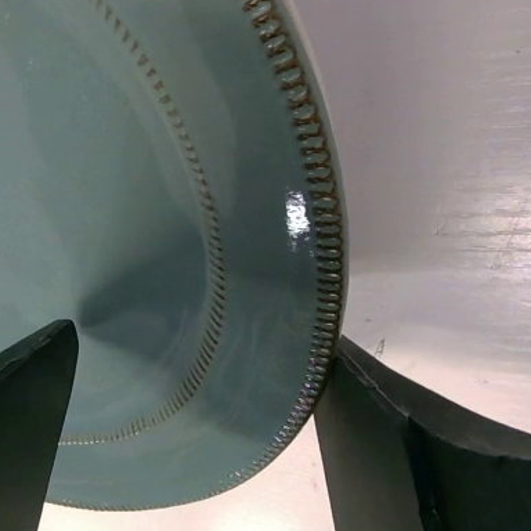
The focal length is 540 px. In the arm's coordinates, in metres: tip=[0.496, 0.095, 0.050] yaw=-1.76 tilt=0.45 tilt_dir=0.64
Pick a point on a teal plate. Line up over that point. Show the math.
Teal plate: at (18, 133)
Spot straight below the gripper: (188, 334)
Gap right in the picture ≈ -0.048 m
Gap up in the picture ≈ 0.049 m
Picture right, in the arm's axes = (cos(yaw), sin(yaw)) = (cos(-1.76), sin(-1.76)) = (-0.188, -0.982)
Picture up, in the arm's axes = (-sin(yaw), cos(yaw)) = (0.982, -0.188)
Move = gap right × picture right + gap up × picture up = -0.048 × (-0.188, -0.982) + 0.049 × (0.982, -0.188) = (0.057, 0.038) m
Goal = tip + move = (0.496, 0.095) + (0.057, 0.038) = (0.553, 0.133) m
Distance to move = √(0.057² + 0.038²) = 0.069 m
Lined up to begin with (within 0.02 m)? 0.069 ≥ 0.02, so no
